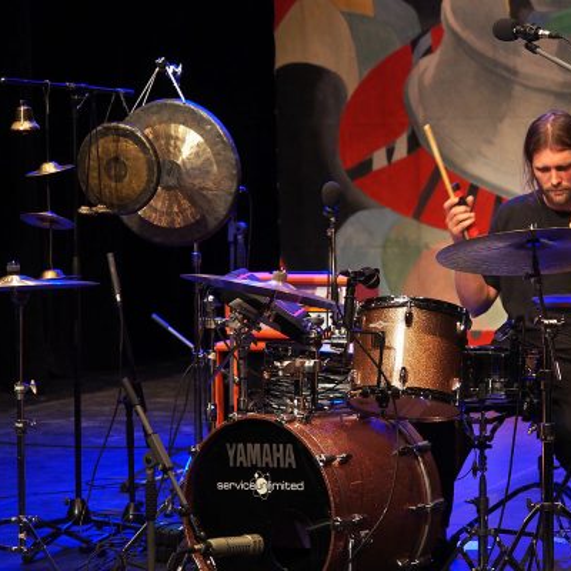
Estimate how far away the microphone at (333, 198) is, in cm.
511.1
